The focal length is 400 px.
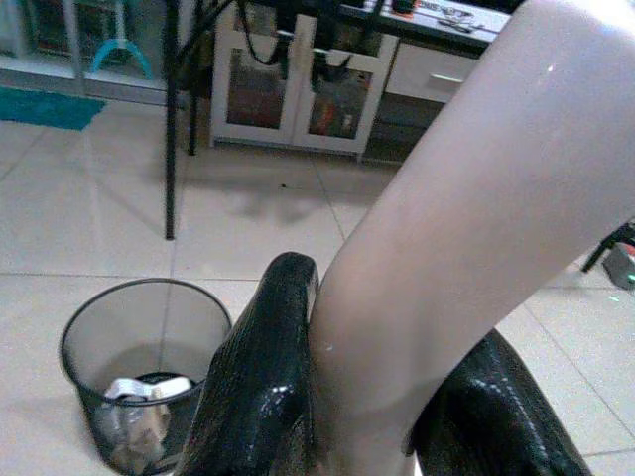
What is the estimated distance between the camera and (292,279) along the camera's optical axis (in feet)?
0.22

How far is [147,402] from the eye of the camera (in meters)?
0.57

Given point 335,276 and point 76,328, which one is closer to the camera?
point 335,276

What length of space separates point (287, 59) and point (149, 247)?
586mm

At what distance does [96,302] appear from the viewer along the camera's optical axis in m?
0.62

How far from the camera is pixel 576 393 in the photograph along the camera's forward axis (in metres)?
0.92

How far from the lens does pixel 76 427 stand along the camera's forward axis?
2.264 ft

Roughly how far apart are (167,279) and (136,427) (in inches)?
9.08

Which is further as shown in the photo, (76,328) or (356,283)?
(76,328)

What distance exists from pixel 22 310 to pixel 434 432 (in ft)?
3.31

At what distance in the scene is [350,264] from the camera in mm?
61

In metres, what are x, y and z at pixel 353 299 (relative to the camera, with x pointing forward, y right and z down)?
(0.060, 0.006, 0.010)

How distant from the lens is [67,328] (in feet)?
1.85

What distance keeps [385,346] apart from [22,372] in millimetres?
909

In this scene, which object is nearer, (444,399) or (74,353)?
(444,399)

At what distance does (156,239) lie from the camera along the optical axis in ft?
3.52

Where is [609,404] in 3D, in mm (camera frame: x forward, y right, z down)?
(917, 674, 391)
